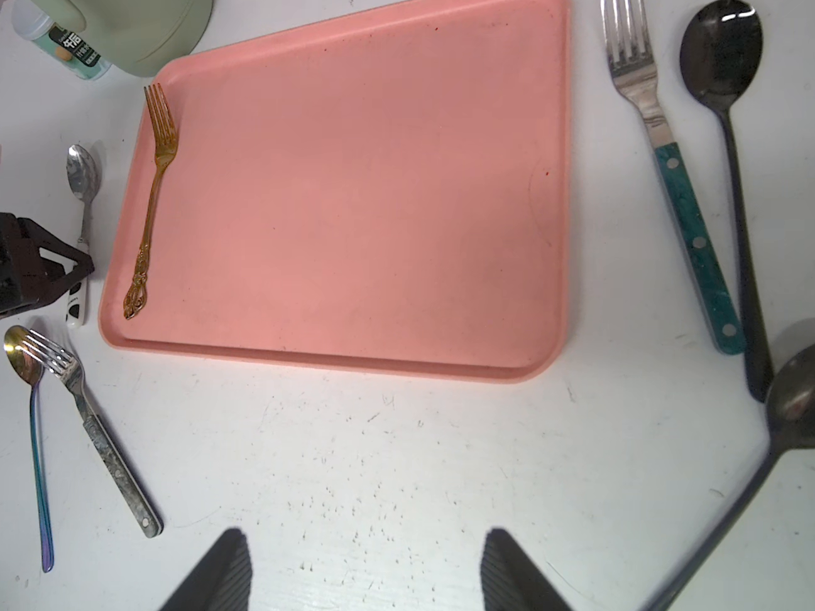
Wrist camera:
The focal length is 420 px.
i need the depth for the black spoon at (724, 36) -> 0.24m.
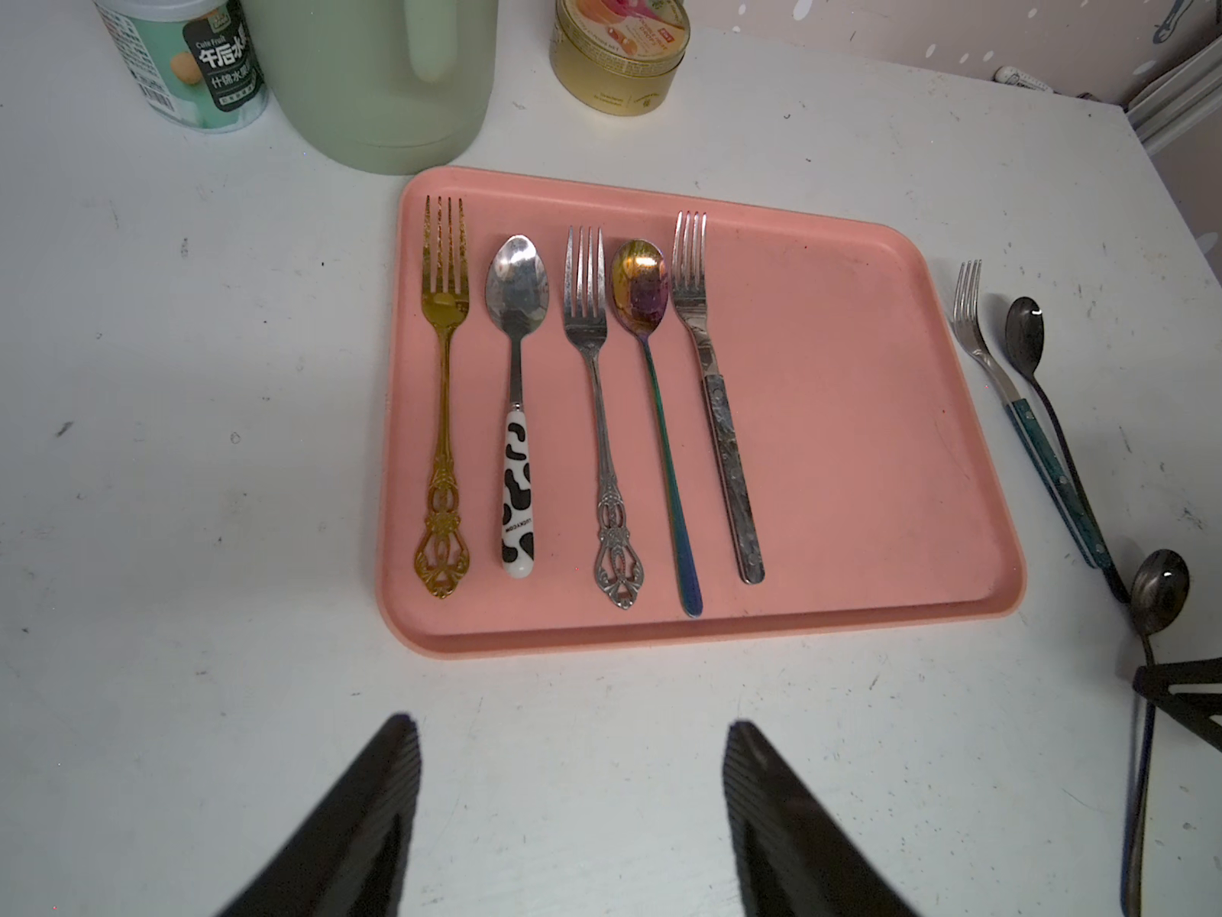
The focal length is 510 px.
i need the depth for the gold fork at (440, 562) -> 0.25m.
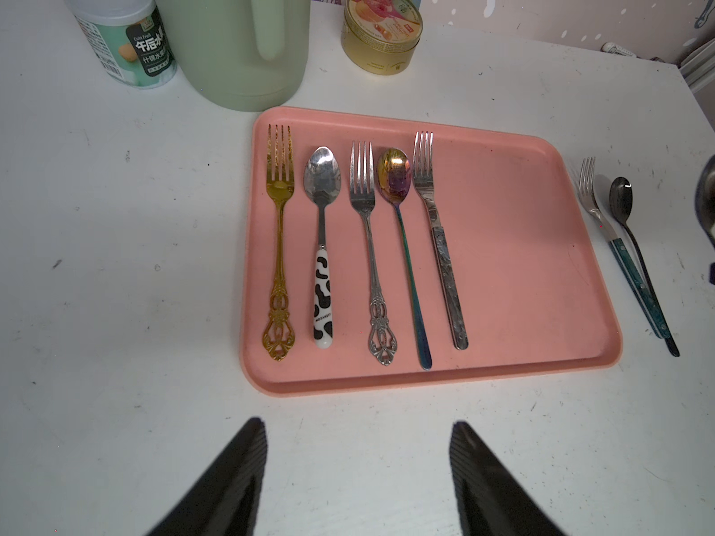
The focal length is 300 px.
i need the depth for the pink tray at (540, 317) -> 0.32m.
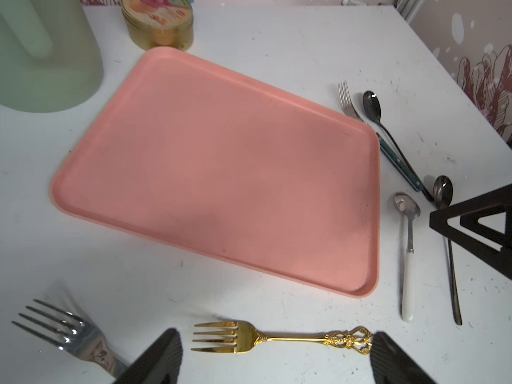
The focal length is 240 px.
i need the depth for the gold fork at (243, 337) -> 0.24m.
